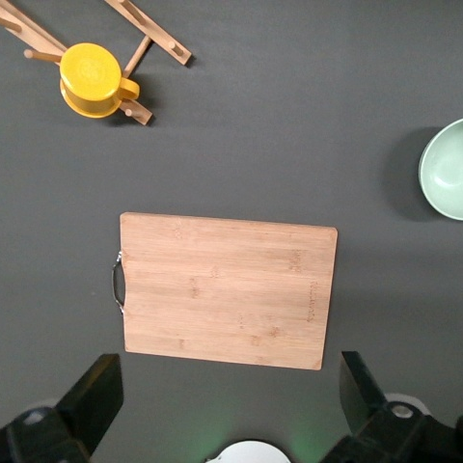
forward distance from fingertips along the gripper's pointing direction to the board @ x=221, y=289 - 42 centimetres
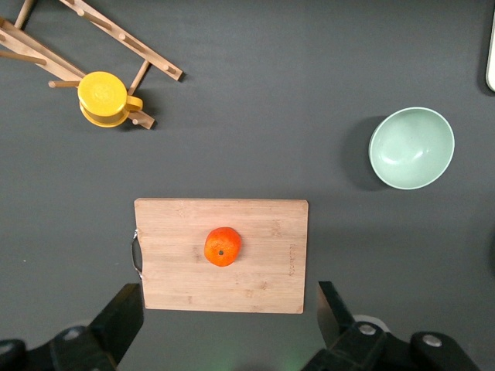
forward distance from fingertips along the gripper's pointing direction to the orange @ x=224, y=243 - 36 centimetres
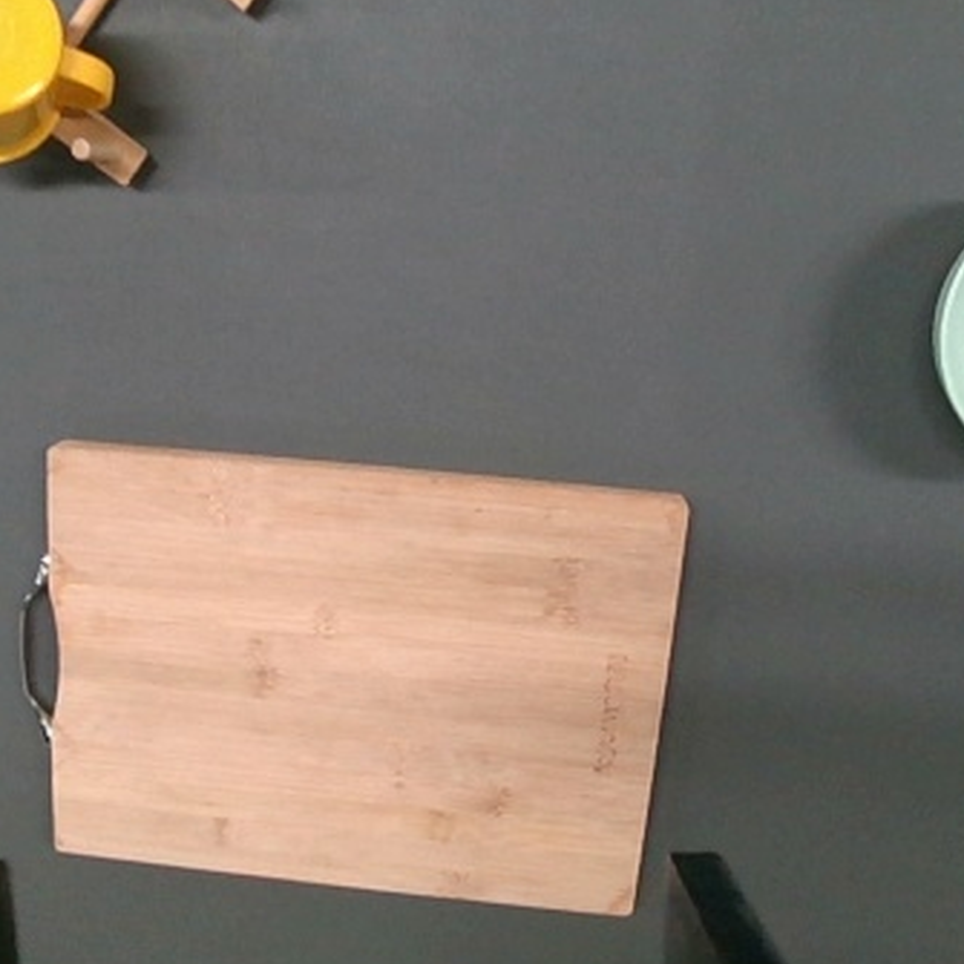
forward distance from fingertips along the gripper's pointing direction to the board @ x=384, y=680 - 42 centimetres
